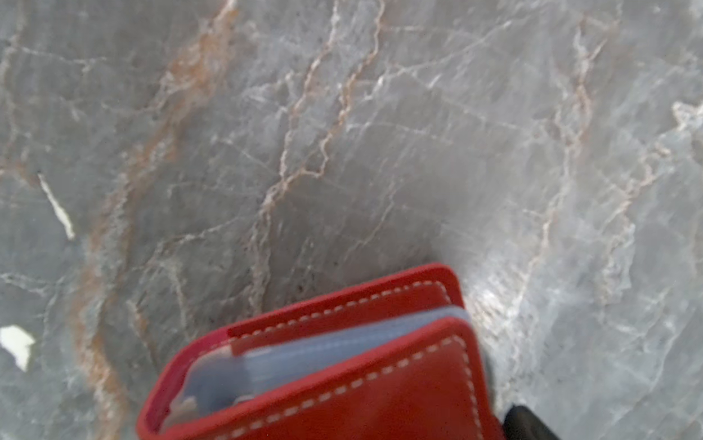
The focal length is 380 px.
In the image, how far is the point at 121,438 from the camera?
0.331 feet

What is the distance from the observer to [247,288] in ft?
0.318

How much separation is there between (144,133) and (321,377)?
6.7 cm

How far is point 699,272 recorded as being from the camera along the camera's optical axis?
0.337 feet

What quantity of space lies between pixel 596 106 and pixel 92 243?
0.426ft

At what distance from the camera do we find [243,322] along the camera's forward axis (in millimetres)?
93

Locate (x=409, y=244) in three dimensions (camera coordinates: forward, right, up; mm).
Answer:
(97, 15, -6)

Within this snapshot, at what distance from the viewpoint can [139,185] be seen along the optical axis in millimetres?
92

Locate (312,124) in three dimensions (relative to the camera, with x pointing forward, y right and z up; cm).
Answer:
(9.2, -1.0, 2.2)

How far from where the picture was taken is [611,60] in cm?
9.3

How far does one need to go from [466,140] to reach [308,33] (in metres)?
0.046

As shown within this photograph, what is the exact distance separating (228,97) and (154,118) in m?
0.018

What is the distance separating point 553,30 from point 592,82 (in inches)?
0.63

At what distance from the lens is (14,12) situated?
85 millimetres

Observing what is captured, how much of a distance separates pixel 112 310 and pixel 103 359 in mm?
12

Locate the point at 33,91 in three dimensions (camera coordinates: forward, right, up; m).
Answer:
(0.087, -0.074, 0.028)

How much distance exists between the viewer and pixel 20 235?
92 millimetres

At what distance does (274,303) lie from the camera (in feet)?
0.321

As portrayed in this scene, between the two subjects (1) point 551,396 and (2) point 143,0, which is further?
(1) point 551,396
